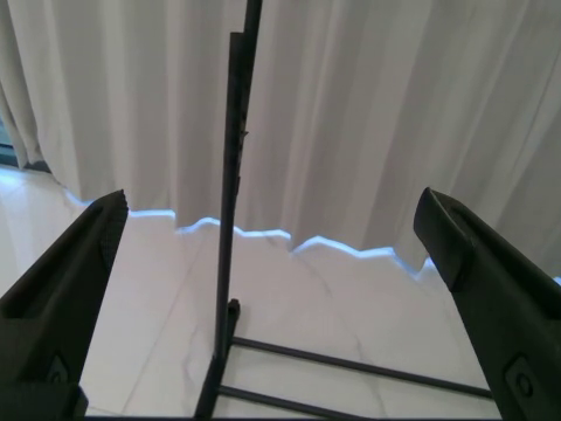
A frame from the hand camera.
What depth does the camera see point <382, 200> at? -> 128 cm.
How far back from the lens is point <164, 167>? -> Approximately 131 cm.
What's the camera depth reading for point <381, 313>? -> Looks like 115 cm.
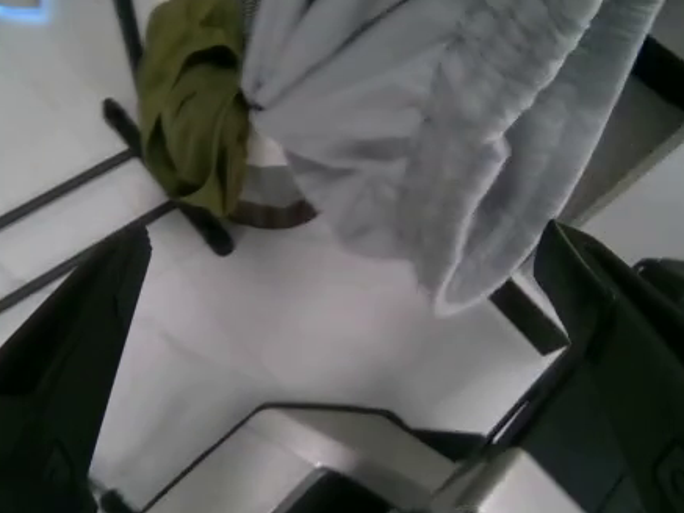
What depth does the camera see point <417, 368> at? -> 90 cm.
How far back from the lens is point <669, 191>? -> Approximately 66 cm.
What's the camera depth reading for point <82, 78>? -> Looks like 102 cm.
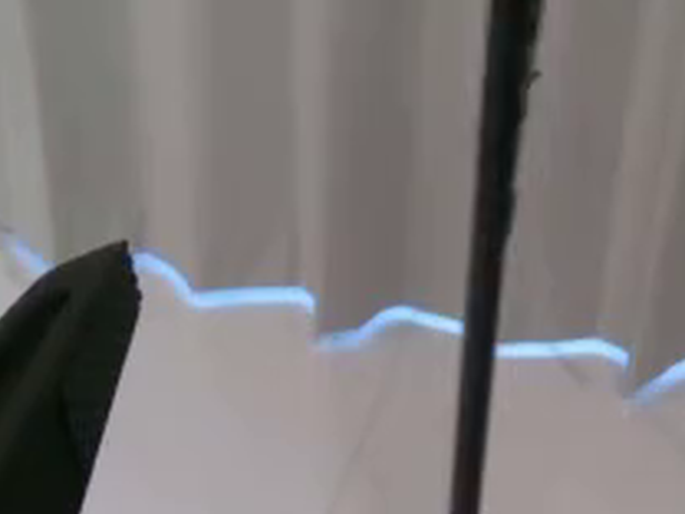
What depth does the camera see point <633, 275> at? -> 131 cm.
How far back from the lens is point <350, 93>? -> Approximately 130 cm.
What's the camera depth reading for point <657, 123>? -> Looks like 122 cm.
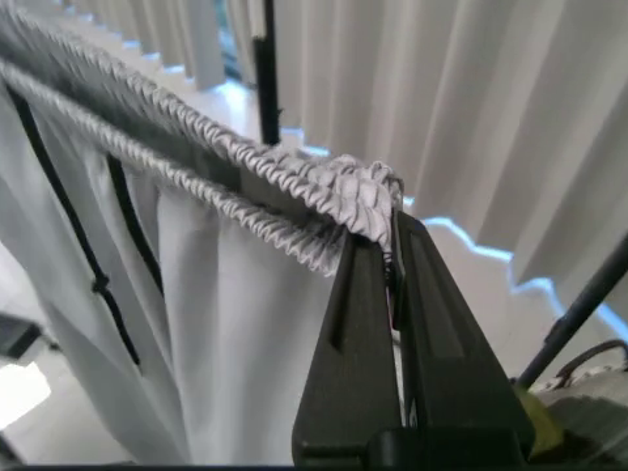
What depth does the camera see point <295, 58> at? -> 168 cm.
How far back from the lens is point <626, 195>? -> Approximately 100 cm.
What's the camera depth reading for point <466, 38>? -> Looks like 110 cm.
